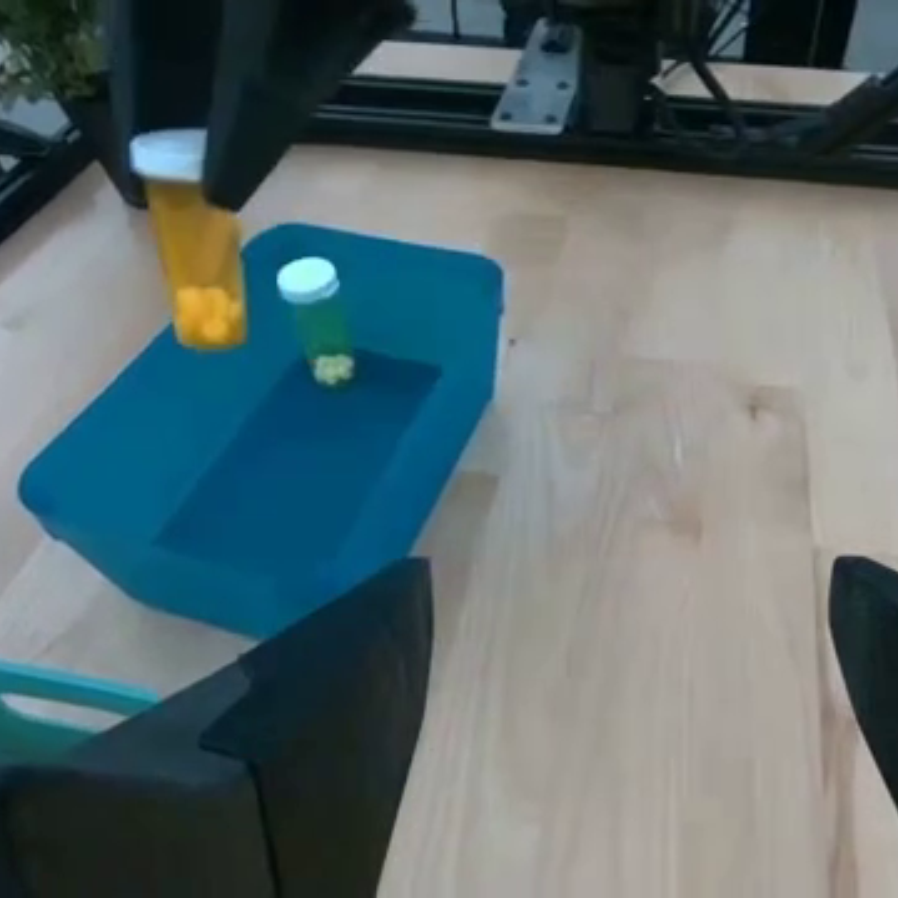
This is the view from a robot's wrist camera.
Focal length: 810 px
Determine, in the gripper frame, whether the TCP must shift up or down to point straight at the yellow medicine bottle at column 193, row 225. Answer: up
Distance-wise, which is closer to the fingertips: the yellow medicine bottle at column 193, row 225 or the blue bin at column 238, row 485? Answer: the yellow medicine bottle
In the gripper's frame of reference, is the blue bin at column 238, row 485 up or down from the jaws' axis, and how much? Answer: 3.2 inches down
